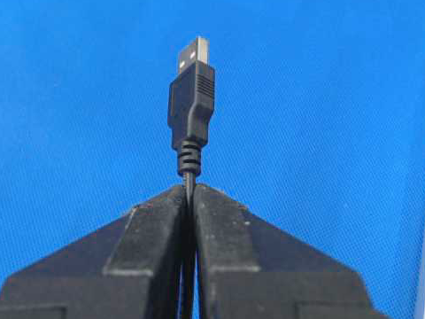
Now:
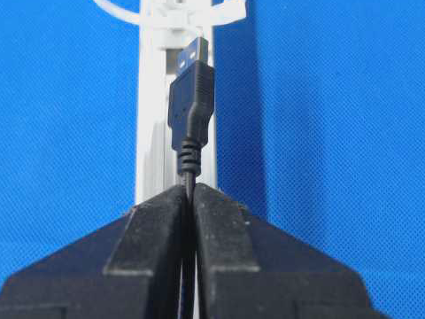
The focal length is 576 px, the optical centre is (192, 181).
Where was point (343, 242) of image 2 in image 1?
out of view
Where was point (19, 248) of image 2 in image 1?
out of view
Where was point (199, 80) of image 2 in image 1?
moved
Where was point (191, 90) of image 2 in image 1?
moved
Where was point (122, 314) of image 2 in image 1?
on the gripper
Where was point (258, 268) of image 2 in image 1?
on the gripper
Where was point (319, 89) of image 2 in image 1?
out of view
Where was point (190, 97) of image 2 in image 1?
moved
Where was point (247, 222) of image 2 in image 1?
on the gripper
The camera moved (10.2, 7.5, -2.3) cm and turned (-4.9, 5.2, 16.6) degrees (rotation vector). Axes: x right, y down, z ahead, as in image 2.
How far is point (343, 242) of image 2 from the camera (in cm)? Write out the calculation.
In image 1: out of view, so can't triangulate
Estimated depth ~ 22.8 cm
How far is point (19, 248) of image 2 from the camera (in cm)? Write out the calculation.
In image 1: out of view, so can't triangulate
Estimated depth ~ 22.4 cm
